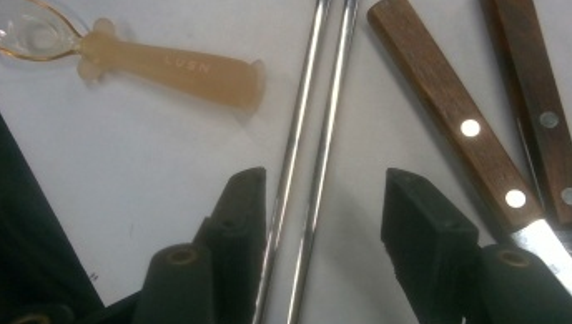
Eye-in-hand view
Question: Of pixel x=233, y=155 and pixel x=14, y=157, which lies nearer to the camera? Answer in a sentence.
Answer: Out of pixel x=233, y=155 and pixel x=14, y=157, closest to the camera is pixel x=233, y=155.

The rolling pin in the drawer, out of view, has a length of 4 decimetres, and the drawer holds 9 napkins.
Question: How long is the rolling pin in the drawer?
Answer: The rolling pin is 4 decimetres long.

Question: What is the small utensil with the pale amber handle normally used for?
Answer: It is normally used for feeding a baby or small child.

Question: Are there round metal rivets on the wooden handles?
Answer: Yes, the wooden handles have round metal rivets.

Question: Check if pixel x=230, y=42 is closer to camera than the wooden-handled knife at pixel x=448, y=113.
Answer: nope

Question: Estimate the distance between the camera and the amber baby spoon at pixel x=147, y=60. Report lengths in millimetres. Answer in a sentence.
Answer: From the lens, the amber baby spoon at pixel x=147, y=60 is about 143 millimeters away.

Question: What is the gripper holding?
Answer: Nothing, its jaws are open

